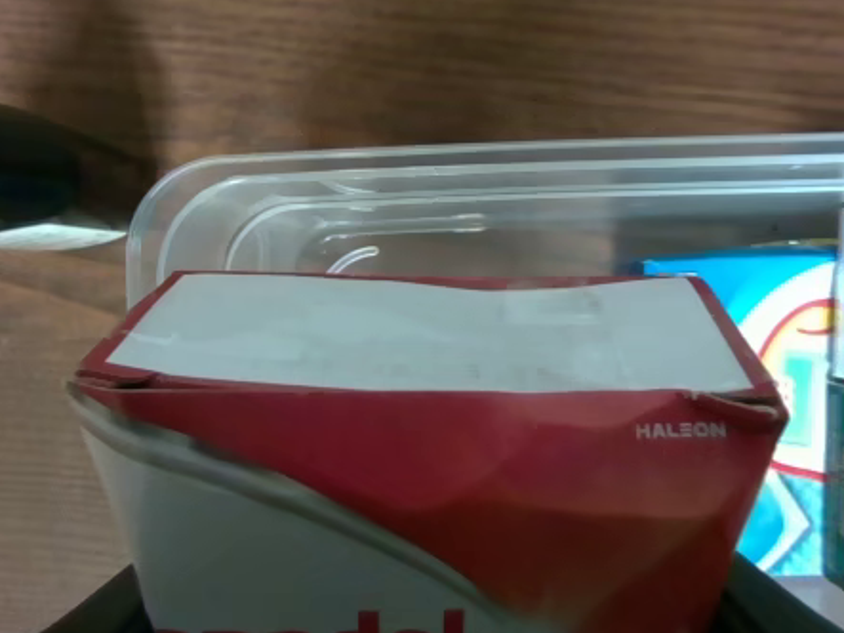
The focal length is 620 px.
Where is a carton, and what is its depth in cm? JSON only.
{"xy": [429, 468], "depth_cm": 5.8}
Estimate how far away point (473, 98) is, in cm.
21.2
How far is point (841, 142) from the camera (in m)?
0.118
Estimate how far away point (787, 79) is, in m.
0.211
